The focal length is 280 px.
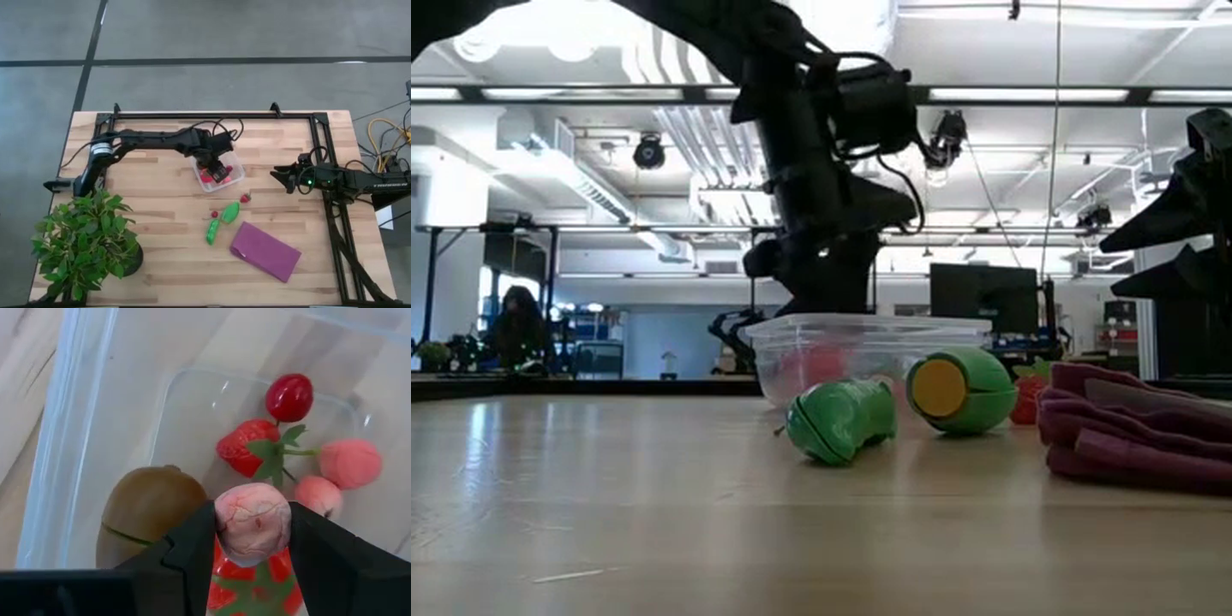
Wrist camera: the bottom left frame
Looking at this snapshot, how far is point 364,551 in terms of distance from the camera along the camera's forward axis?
0.208 ft

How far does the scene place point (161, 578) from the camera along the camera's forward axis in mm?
46

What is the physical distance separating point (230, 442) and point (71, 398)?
3.92 inches

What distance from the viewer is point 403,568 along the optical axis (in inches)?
2.18

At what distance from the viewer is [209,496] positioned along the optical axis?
0.17 metres

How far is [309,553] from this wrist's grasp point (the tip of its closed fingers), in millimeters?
33

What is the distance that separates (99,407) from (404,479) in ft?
0.65

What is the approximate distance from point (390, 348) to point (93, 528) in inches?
8.60

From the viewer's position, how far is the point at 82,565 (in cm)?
17.5

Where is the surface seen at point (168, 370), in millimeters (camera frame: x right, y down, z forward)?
(-22, -55, 170)

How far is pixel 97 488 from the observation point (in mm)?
173

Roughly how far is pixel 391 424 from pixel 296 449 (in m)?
0.07

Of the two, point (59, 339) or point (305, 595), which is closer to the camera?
point (305, 595)

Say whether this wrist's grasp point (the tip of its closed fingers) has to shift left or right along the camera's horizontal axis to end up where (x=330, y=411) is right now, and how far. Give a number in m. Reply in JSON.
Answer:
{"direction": "right", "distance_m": 0.062}

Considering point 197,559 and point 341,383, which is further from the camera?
point 341,383

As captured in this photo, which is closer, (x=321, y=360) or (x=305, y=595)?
(x=305, y=595)

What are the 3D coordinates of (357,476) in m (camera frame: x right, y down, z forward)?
(0.077, 0.008, 0.136)

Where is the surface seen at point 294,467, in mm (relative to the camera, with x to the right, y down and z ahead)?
(56, 4, 170)

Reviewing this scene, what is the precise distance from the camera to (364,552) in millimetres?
63

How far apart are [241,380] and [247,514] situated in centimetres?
10.0

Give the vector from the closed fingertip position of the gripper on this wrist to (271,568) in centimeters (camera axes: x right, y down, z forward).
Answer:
(1.3, 3.0, 1.9)

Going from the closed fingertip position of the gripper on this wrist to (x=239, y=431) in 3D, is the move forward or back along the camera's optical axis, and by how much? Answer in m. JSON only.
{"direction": "forward", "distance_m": 0.041}

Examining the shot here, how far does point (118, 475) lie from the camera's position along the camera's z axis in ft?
0.57

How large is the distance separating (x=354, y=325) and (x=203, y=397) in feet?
0.35

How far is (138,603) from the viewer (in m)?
0.04
